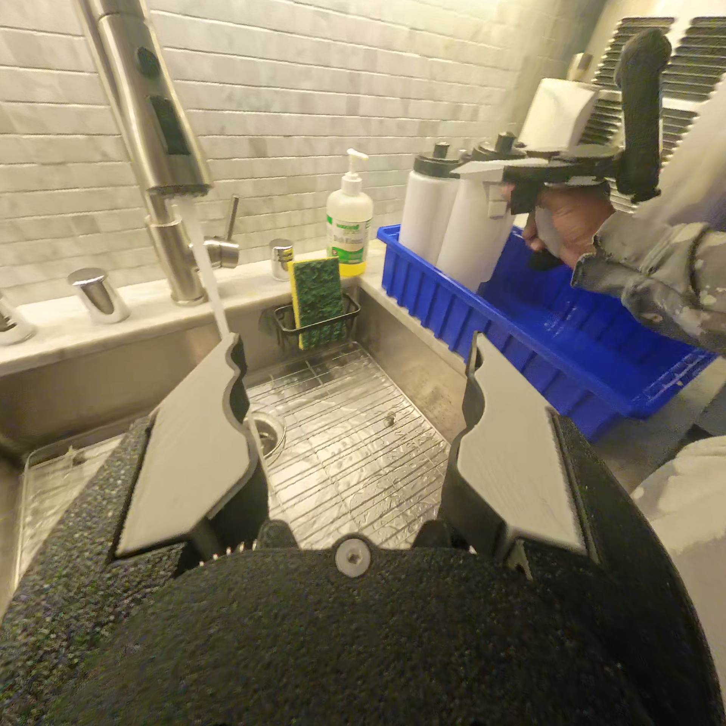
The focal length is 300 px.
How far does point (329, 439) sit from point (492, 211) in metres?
0.407 m

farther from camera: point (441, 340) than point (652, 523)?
yep

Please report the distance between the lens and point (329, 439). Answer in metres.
0.520 m

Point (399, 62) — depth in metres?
0.503 m

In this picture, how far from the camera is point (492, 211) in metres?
0.359 m

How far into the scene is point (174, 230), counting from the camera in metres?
0.396 m

